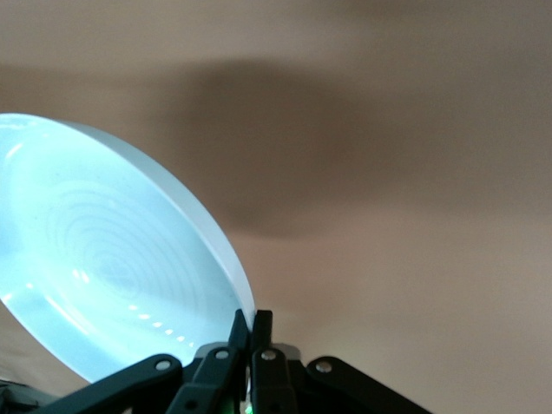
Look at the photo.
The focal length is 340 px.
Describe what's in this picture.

A black gripper is holding a shiny, pale blue-white dish by its edge in front of a plain beige-brown surface with a soft shadow on it.

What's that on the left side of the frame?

It's a shiny, round dish, like a plate or shallow bowl.

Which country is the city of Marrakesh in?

Marrakesh is in Morocco.

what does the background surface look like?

It's a plain, smooth beige-brown surface, slightly blurry and partly in shadow.

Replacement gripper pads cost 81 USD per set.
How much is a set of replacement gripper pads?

81 USD

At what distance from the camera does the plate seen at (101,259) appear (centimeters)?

17.9

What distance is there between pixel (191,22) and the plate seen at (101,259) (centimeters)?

20.0

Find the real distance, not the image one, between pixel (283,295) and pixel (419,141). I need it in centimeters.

26.7

